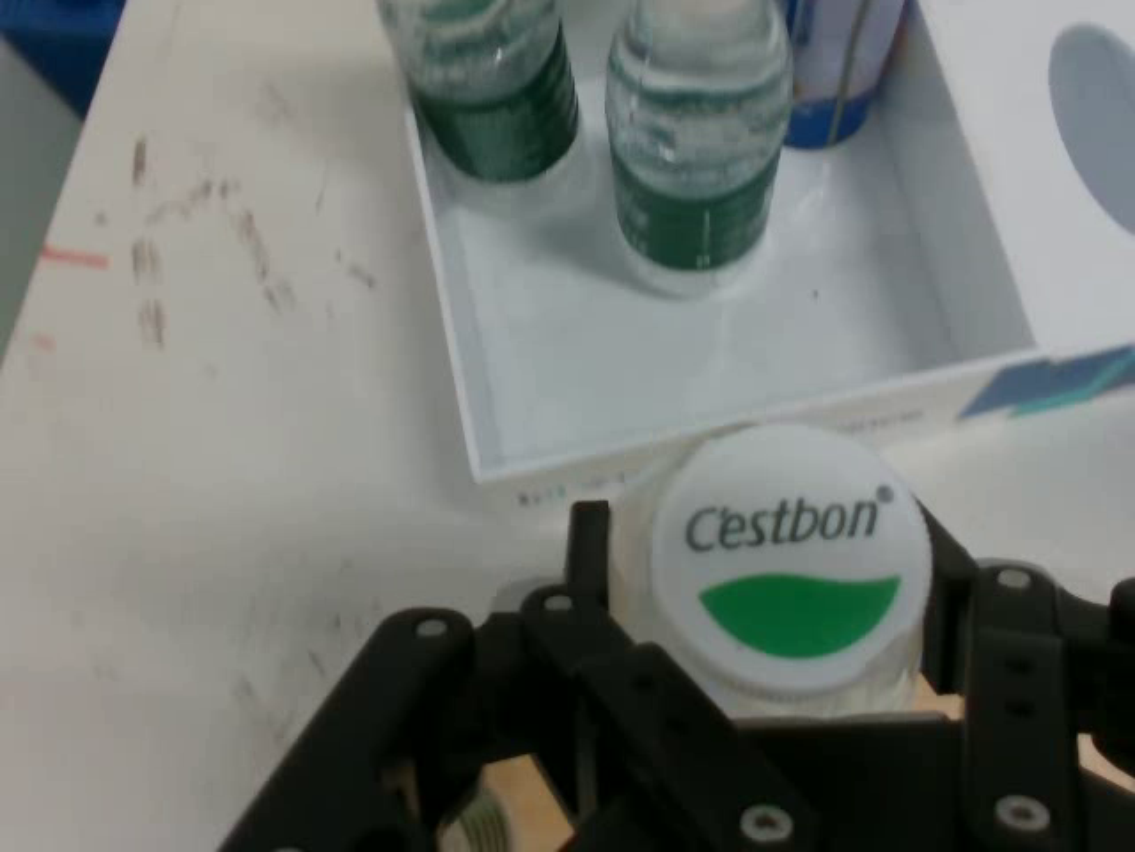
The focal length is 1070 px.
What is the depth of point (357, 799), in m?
0.106
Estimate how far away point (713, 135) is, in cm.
33.0
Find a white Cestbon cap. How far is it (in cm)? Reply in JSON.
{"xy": [788, 561], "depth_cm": 15.4}
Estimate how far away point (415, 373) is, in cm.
45.7
